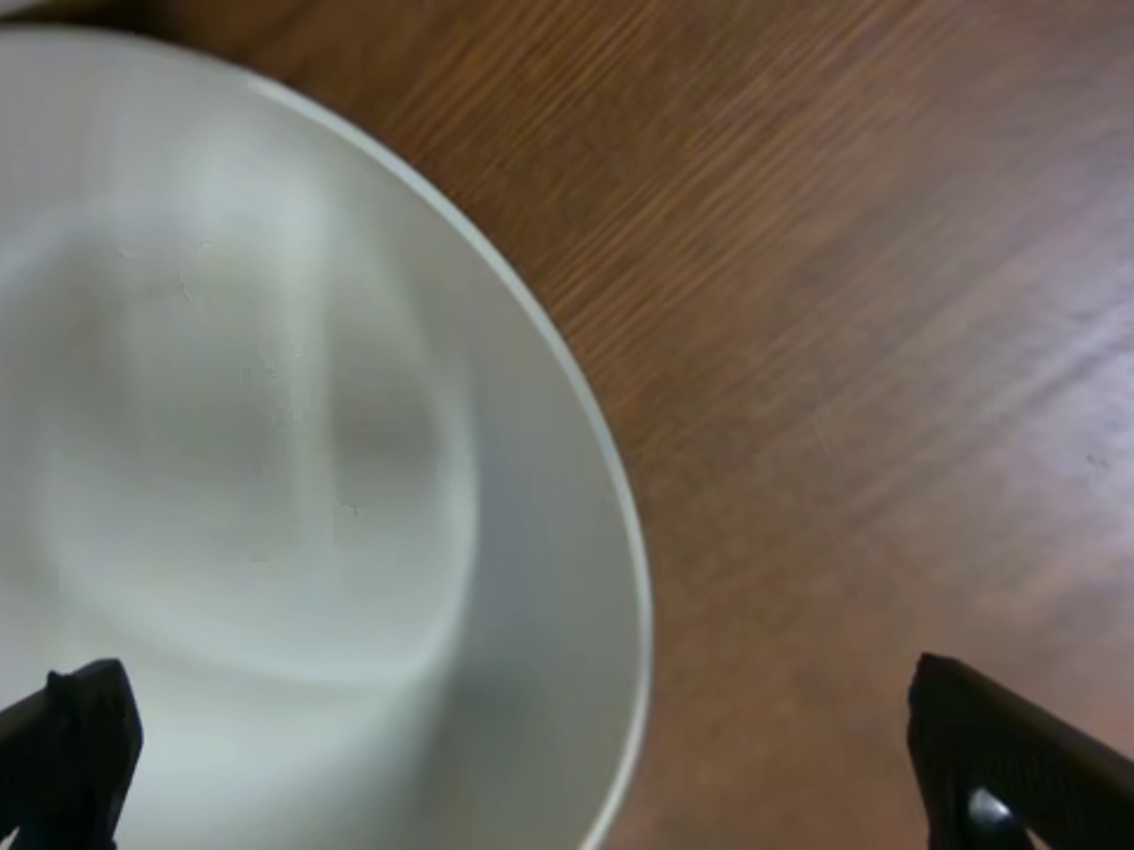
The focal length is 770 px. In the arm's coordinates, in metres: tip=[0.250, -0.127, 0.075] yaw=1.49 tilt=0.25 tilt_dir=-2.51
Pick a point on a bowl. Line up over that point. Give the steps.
Bowl: at (185, 433)
Where the gripper would land: (566, 488)
Offset right in the image ≈ -0.094 m
Offset up in the image ≈ 0.007 m
Image right, in the arm's axes = (cos(yaw), sin(yaw)) = (cos(1.49), sin(1.49)) = (0.081, 0.997)
Image up, in the arm's axes = (-sin(yaw), cos(yaw)) = (-0.997, 0.081)
Move = offset right × image right + offset up × image up = -0.094 × (0.081, 0.997) + 0.007 × (-0.997, 0.081) = (-0.015, -0.093) m
New position = tip + move = (0.250, -0.127) + (-0.015, -0.093) = (0.235, -0.220) m
Length of the move = √((-0.015)² + (-0.093)²) = 0.094 m
Lined up to begin with (within 0.02 m)? 0.094 ≥ 0.02, so no
